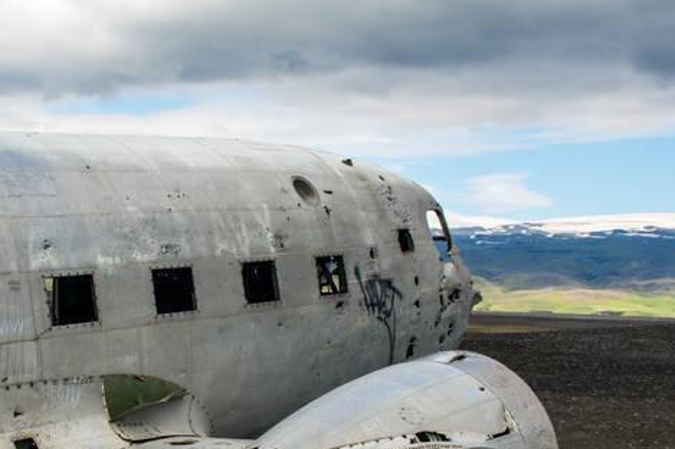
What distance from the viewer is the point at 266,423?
14.7m

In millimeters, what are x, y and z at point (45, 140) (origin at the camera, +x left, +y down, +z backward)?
(3377, -987, -13463)

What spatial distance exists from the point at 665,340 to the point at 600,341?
1.83 m

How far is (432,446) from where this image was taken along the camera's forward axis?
10876 millimetres

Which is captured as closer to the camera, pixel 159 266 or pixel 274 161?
pixel 159 266

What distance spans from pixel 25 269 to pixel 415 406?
4.17m

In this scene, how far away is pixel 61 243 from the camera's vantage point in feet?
40.3

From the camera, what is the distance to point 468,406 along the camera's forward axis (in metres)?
11.7

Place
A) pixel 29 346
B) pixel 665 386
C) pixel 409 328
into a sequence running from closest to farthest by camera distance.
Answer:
pixel 29 346
pixel 409 328
pixel 665 386

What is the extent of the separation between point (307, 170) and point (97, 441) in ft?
17.3

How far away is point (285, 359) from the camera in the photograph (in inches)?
576

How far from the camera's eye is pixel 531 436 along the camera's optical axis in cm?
1174

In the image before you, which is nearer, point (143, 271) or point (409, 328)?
point (143, 271)

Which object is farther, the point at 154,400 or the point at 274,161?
the point at 274,161

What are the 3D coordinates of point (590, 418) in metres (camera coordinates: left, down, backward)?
(-4.97, 3.85, -23.95)

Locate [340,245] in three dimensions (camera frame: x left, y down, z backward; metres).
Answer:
(-0.03, 0.28, -15.76)

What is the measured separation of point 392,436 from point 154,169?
4.71m

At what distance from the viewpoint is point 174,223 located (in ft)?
44.4

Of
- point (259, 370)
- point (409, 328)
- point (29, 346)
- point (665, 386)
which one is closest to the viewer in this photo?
point (29, 346)

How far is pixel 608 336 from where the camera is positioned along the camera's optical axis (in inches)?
1508

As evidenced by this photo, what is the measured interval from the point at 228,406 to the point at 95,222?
2866 mm

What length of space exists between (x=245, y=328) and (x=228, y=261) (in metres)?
0.84

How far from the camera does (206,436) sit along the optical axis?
1372 centimetres
